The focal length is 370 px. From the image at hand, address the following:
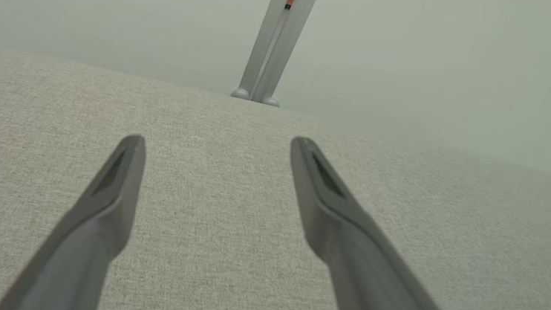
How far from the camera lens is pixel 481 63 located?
84.4cm

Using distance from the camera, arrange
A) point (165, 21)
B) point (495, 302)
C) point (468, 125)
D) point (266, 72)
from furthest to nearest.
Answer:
point (468, 125) → point (266, 72) → point (165, 21) → point (495, 302)

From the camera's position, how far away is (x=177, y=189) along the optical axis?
27.4 cm

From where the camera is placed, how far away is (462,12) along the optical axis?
758 millimetres

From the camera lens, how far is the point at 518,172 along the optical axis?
621 millimetres

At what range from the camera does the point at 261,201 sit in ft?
0.995

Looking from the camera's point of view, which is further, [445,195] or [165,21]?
[165,21]

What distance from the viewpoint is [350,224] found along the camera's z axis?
0.082 m

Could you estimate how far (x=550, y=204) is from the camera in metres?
0.550

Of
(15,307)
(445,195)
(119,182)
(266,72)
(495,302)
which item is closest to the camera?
(15,307)

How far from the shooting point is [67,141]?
26.6 cm

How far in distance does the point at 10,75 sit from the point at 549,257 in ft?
1.877

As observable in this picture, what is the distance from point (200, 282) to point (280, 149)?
0.183 metres

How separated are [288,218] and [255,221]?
0.029 metres

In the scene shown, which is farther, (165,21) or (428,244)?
(165,21)

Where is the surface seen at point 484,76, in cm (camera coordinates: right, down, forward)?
(44.9, -17.2, 86.6)

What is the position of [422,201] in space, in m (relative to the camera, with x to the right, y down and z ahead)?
(0.147, 0.047, 0.406)

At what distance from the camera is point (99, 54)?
650 mm

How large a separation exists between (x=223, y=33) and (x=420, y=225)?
0.495m

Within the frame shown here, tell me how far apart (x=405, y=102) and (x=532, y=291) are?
563 mm

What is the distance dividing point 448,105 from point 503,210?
19.03 inches

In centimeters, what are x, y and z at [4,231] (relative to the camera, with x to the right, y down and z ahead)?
(-16.1, 4.7, 19.3)

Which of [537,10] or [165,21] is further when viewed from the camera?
[537,10]
